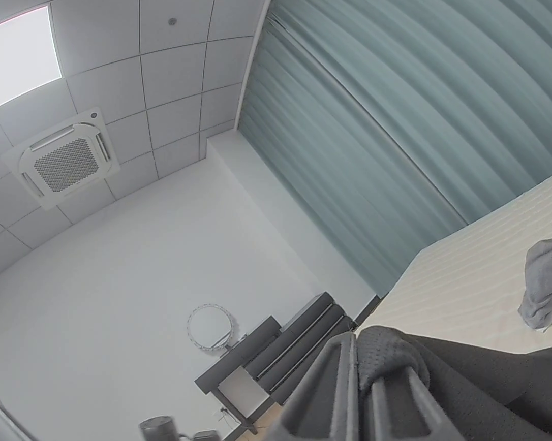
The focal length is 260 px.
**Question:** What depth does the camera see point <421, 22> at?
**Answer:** 45.9 in

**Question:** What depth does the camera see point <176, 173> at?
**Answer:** 137.6 in

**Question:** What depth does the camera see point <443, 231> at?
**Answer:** 71.1 in

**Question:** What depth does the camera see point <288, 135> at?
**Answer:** 108.2 in

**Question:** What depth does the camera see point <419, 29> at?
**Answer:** 47.3 in

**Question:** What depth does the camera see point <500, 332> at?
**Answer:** 18.9 in

